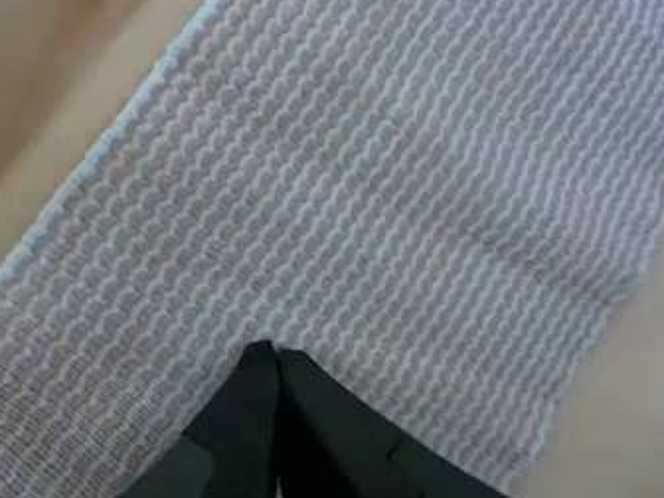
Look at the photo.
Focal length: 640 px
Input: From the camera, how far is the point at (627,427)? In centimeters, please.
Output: approx. 14.1 cm
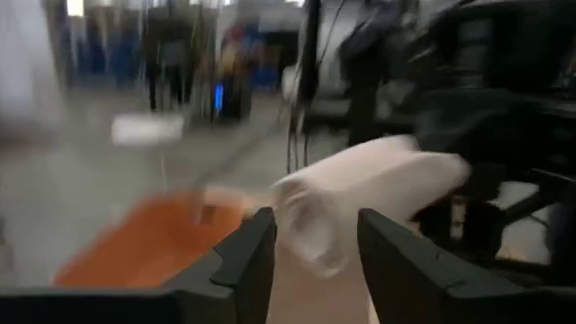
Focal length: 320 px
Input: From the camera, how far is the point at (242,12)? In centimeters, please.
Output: approx. 386.4 cm
